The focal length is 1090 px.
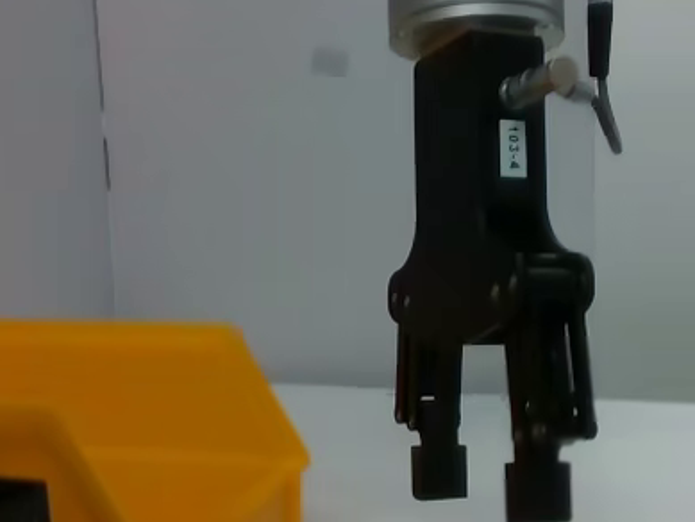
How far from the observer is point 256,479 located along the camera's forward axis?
18.76 inches

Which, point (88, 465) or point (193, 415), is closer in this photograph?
point (88, 465)

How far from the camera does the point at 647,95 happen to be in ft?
7.418

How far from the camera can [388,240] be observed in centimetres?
85.4

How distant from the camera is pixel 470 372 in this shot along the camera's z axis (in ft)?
2.798

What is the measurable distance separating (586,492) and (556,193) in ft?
0.937

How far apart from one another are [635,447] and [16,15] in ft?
1.672

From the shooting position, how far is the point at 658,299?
2.299 meters

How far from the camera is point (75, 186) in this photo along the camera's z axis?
2.800 feet

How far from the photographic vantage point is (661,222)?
2.276 meters

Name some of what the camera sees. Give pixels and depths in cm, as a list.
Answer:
- trash can (142, 440): 49.7 cm

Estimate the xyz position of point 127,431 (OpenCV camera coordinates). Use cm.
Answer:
(-10.1, 7.8, 49.9)

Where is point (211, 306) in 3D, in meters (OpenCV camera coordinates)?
(-0.113, 0.038, 0.901)

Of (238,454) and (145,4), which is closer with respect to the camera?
(238,454)

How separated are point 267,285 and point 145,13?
238 mm

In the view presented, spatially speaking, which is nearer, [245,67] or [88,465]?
[88,465]

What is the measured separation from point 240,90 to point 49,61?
14.7 cm

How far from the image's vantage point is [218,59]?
869mm
